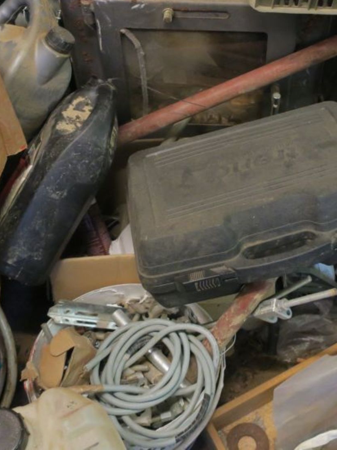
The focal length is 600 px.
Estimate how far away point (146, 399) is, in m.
1.143
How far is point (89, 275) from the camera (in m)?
1.416
